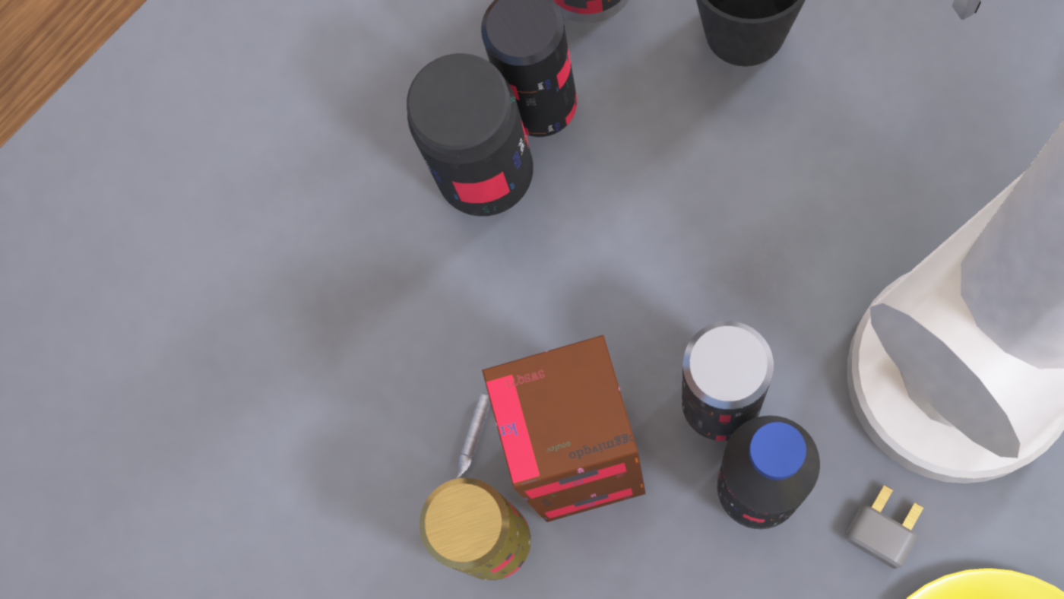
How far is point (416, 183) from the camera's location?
1.003 m

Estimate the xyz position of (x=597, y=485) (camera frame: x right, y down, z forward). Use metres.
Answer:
(0.039, 0.110, 0.821)

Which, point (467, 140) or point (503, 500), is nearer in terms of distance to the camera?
point (503, 500)

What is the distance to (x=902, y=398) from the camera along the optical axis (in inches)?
35.26

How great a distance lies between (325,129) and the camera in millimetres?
1020

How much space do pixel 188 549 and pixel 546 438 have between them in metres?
0.335

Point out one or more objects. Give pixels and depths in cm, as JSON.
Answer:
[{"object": "can", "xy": [725, 378], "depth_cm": 81.0}]

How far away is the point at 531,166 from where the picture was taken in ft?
3.210

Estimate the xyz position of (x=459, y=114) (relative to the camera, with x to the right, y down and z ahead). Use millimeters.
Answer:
(-45, -116, 867)

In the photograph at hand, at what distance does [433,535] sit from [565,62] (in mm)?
322

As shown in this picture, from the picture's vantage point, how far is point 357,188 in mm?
1006

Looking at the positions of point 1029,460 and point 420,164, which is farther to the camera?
point 420,164

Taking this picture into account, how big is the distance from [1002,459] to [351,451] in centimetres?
43.0

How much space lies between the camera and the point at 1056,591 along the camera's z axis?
870 mm

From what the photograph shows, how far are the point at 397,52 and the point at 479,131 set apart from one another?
197mm

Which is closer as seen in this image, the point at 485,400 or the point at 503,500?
the point at 503,500

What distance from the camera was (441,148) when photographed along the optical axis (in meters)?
0.866

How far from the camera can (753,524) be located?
89.4 centimetres
